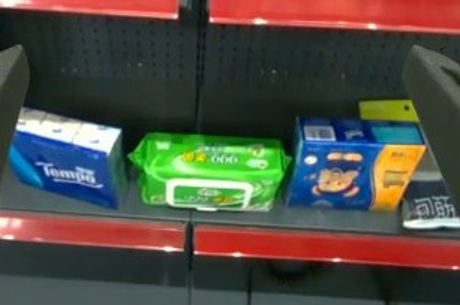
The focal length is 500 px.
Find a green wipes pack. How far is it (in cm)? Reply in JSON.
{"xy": [207, 172], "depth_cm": 62.3}
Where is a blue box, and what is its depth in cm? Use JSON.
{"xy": [65, 150], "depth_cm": 59.2}
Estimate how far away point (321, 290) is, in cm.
96.4
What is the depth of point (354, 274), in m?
0.990
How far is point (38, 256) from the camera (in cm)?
98.9
